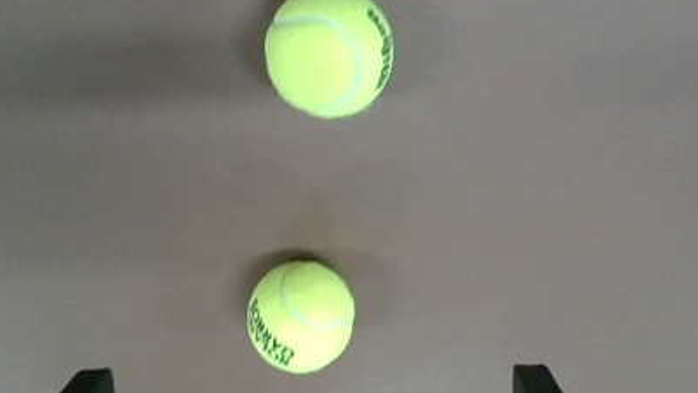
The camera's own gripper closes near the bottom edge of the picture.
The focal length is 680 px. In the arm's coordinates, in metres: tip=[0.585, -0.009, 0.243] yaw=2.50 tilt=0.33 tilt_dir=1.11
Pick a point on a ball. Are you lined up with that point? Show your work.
Ball: at (329, 39)
Where the gripper would land: (309, 92)
Offset right in the picture ~ 0.012 m
Offset up in the picture ~ 0.026 m
Picture right, in the arm's axes = (cos(yaw), sin(yaw)) = (cos(2.50), sin(2.50)) = (-0.801, 0.598)
Picture up, in the arm's axes = (-sin(yaw), cos(yaw)) = (-0.598, -0.801)
Move = offset right * picture right + offset up * picture up = 0.012 * (-0.801, 0.598) + 0.026 * (-0.598, -0.801) = (-0.025, -0.014) m
Goal = tip + move = (0.585, -0.009) + (-0.025, -0.014) = (0.560, -0.023) m
Distance to move = sqrt((-0.025)**2 + (-0.014)**2) = 0.029 m
Lined up (within 0.02 m)? 0.029 >= 0.02, so no
